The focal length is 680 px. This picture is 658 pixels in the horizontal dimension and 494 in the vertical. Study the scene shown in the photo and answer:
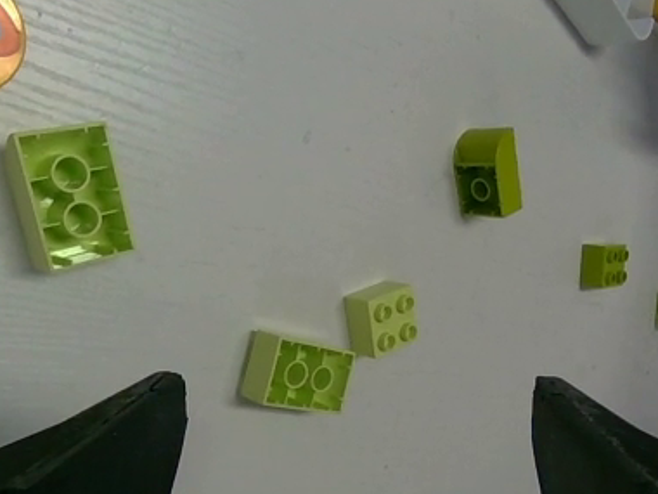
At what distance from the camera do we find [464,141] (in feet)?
1.295

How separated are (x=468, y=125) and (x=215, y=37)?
0.168 meters

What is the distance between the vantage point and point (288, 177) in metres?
0.326

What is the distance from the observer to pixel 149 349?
0.289 meters

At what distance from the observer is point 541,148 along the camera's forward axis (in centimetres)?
45.0

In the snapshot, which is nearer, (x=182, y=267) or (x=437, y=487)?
(x=182, y=267)

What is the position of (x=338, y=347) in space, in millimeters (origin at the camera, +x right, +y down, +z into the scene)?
(5, 53, 354)

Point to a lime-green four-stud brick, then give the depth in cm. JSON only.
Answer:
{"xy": [296, 371], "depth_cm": 31.6}

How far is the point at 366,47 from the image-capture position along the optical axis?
1.146 feet

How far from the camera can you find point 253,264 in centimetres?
31.8

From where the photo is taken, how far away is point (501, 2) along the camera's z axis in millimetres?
412

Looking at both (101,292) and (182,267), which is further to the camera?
(182,267)

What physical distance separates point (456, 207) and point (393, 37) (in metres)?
0.103

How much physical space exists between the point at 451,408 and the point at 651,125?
0.302 metres

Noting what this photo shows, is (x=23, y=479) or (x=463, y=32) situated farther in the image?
(x=463, y=32)

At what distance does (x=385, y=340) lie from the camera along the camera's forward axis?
34.4 centimetres

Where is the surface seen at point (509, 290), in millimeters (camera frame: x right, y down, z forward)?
(120, 29, 444)

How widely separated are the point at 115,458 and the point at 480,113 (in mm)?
343
